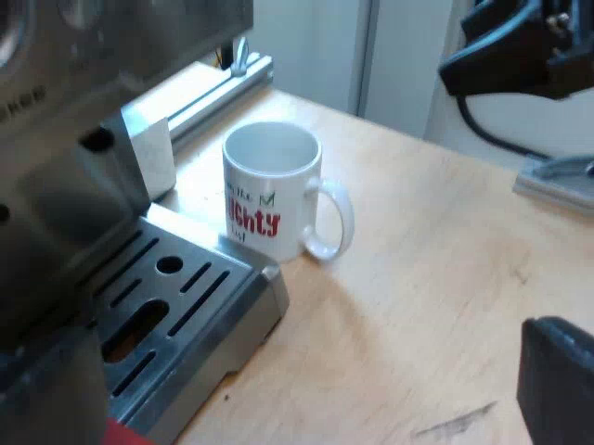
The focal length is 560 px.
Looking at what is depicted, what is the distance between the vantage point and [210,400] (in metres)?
0.39

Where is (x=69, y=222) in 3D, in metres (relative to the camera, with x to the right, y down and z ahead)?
(-0.160, -0.009, 0.384)

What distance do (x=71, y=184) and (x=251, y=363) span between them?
176mm

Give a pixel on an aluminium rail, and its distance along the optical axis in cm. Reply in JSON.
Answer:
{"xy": [223, 82], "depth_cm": 66.0}

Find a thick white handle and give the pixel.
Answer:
[334,222]

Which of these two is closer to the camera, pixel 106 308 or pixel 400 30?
pixel 106 308

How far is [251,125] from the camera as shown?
0.48m

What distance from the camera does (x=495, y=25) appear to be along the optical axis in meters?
0.37

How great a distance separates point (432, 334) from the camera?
444 mm

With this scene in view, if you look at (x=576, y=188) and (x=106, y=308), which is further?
(x=576, y=188)

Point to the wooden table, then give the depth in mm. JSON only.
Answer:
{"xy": [426, 306], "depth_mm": 464}

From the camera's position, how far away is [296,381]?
40.6 cm

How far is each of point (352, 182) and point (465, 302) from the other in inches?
7.05

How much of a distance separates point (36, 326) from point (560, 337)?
0.34 metres

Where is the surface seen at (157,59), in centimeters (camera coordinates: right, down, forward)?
(-6.3, -7.6, 24.2)

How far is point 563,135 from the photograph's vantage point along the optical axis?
4.494 feet

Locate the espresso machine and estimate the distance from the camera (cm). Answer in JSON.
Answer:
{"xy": [74, 102], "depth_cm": 21.0}

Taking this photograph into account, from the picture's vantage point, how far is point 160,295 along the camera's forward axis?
383mm

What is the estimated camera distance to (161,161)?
0.52m

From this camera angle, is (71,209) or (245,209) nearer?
(71,209)

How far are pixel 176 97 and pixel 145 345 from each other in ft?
1.34
